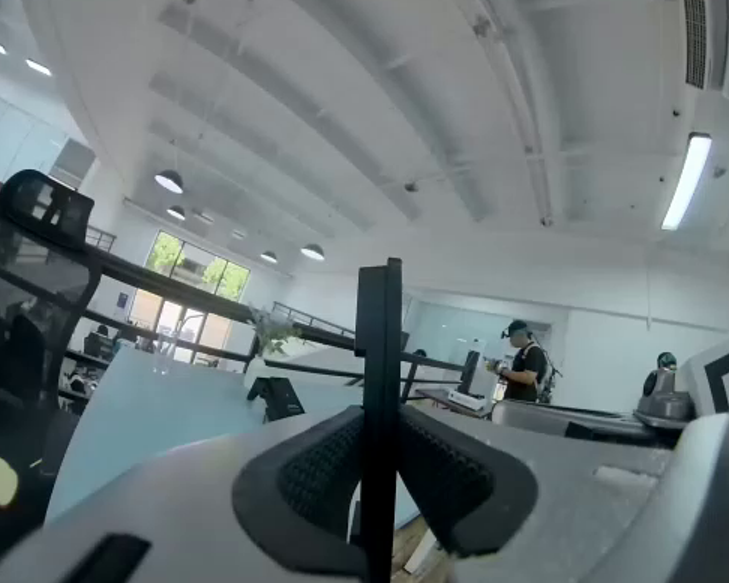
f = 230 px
Is point 273,333 at a shallower depth than point 299,264?
Yes.
What's the depth to point 465,198? Tell me briefly.
Somewhere near 3.18 metres.
the depth at point 422,128? Tell me briefly.
Close to 2.40 metres.
in the picture how much farther away point 399,192 is than point 549,230
Tell me briefly.
1.22 metres, approximately.
I need to know if point 536,204 is closer than 1.3 metres to the camera.
No.
How far is point 549,230 to point 465,198? Tell me briefly.
roughly 1.45 metres
